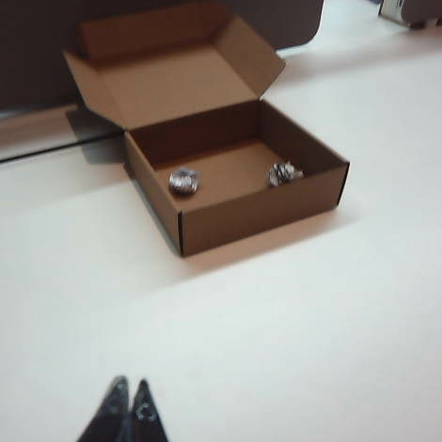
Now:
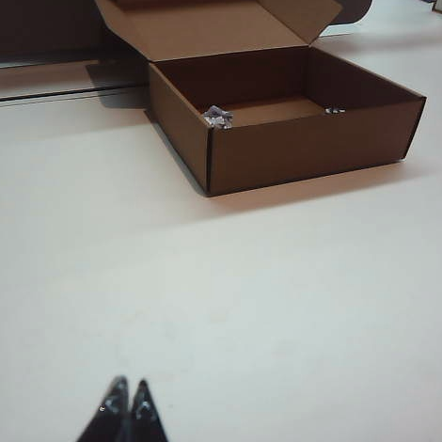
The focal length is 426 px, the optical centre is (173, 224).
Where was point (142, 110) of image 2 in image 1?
[121, 165]
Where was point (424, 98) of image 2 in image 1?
[348, 163]
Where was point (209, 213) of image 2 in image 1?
[184, 275]
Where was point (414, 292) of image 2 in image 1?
[337, 337]
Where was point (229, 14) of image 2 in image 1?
[190, 66]
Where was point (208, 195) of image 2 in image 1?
[182, 256]
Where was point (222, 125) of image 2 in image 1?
[189, 189]
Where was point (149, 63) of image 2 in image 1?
[124, 132]
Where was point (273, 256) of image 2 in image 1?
[234, 312]
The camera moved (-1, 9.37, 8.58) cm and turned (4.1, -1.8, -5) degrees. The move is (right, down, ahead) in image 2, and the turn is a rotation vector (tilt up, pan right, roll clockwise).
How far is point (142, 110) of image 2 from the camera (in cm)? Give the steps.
Same point in image 1: (121, 165)
Lens distortion: small
With the camera's turn undone = (121, 165) rotated by (-4.1, 1.8, 5) degrees = (139, 192)
Parallax in y = 192 - 110 = 82 px
Pixels from centre = 192 - 224 = -32 px
Depth = (focal length * move down - pixels from centre * move ahead) / parallax = (426 * 9.37 - (-32) * 8.58) / 82 = (3991.62 - (-274.56)) / 82 = 4266.18 / 82 = 52.0 cm
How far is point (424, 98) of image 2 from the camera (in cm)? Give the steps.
Same point in image 1: (348, 163)
Lens distortion: small
With the camera's turn undone = (348, 163) rotated by (-4.1, 1.8, 5) degrees = (366, 209)
Parallax in y = 209 - 98 = 111 px
Pixels from centre = 209 - 224 = -15 px
Depth = (focal length * move down - pixels from centre * move ahead) / parallax = (426 * 9.37 - (-15) * 8.58) / 111 = (3991.62 - (-128.7)) / 111 = 4120.32 / 111 = 37.1 cm
